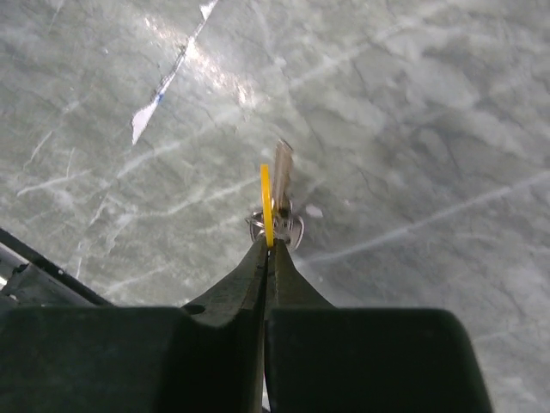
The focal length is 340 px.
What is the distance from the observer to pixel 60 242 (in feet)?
0.631

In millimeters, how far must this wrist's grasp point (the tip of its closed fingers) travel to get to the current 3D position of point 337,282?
45

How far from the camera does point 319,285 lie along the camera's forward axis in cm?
17.3

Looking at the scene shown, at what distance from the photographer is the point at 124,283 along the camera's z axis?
19.8cm

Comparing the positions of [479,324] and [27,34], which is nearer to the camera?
[27,34]

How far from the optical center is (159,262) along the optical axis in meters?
0.186

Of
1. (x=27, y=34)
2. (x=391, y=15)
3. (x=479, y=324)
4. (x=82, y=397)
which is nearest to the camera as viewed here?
(x=82, y=397)

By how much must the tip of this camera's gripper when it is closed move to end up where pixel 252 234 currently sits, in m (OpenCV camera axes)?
(-0.009, -0.004, 0.017)

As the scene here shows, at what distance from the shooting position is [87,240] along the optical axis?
18.8cm

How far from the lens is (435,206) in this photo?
0.145m

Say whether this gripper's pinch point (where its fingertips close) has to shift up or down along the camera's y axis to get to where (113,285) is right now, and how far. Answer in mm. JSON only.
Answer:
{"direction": "down", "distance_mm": 29}

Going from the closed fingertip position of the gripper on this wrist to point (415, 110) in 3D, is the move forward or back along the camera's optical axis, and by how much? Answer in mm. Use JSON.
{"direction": "back", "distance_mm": 20}

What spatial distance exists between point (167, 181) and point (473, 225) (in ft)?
0.461

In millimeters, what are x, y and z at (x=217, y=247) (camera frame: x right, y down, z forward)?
(-33, 22, 174)

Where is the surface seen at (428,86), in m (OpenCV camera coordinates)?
(0.055, -0.044, 0.125)

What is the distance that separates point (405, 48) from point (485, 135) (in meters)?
0.046

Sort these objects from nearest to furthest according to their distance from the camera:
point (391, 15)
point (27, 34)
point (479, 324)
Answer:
point (391, 15), point (27, 34), point (479, 324)

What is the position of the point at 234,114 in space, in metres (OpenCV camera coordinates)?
(-0.020, -0.038, 0.143)

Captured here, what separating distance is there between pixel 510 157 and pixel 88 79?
0.586 ft

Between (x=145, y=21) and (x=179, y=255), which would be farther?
(x=179, y=255)

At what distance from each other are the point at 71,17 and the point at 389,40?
127 mm

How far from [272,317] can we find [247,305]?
0.153 ft

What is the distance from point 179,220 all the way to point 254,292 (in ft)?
0.314

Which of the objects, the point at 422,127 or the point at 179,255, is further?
the point at 179,255

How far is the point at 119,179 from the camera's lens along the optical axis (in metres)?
0.167

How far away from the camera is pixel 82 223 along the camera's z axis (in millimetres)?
183

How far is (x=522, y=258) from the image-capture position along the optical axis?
0.486 ft
